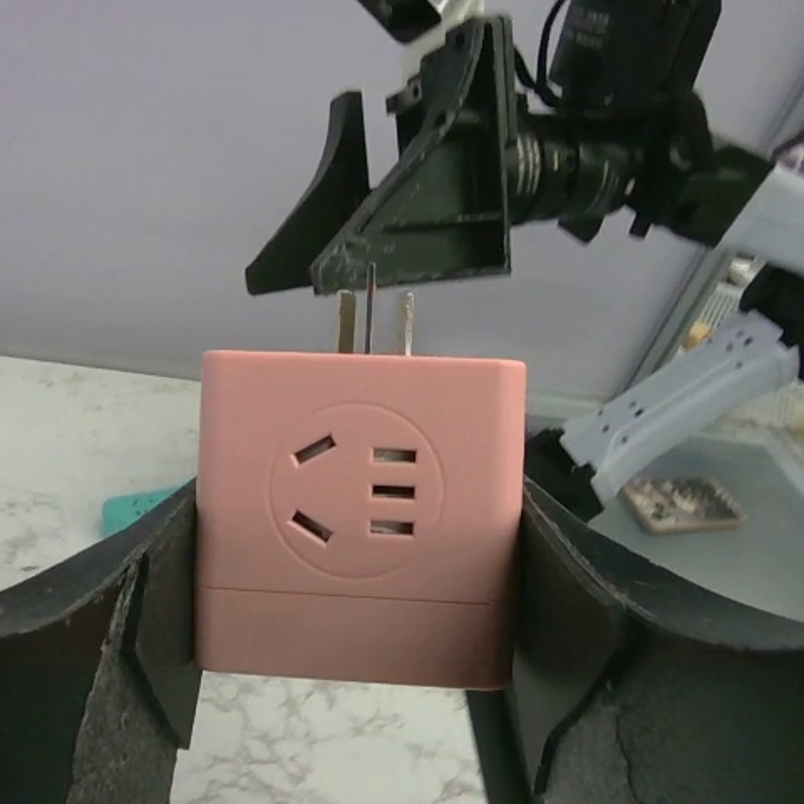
the pink plug adapter measured width: 5.7 cm
distance from camera to the pink plug adapter: 11.6 cm
